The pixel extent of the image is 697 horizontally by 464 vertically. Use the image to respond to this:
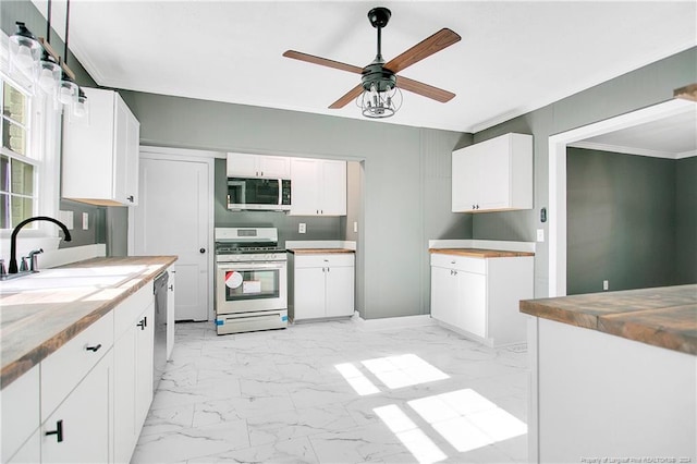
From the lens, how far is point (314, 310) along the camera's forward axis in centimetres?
446

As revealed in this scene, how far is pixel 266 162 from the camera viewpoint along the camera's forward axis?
178 inches

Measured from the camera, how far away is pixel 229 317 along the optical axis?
4027 millimetres

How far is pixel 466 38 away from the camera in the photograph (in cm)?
249

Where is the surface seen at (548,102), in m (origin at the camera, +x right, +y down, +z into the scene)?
(1.92, -1.24, 3.55)

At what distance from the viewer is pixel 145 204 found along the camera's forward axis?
14.4 feet

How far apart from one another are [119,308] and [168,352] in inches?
67.5

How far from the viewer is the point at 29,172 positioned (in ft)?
7.45

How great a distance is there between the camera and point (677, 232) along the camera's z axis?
557cm

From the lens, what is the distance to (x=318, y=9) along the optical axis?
7.12 ft

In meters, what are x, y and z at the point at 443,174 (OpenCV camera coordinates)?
(1.18, -0.71, 4.57)

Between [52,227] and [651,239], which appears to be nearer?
[52,227]

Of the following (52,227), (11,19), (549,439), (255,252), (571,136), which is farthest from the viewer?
(255,252)

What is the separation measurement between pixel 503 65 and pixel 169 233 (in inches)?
157

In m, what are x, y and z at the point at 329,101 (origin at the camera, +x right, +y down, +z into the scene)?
(-0.19, -1.30, 3.69)

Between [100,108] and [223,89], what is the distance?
3.71ft

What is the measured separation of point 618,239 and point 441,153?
284 cm

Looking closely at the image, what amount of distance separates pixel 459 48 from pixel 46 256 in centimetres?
302

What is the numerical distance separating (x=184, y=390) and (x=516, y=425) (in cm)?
214

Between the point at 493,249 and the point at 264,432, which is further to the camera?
the point at 493,249

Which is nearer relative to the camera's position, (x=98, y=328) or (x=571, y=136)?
(x=98, y=328)

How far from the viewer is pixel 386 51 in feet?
8.75

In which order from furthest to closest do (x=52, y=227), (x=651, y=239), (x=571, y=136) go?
(x=651, y=239), (x=571, y=136), (x=52, y=227)
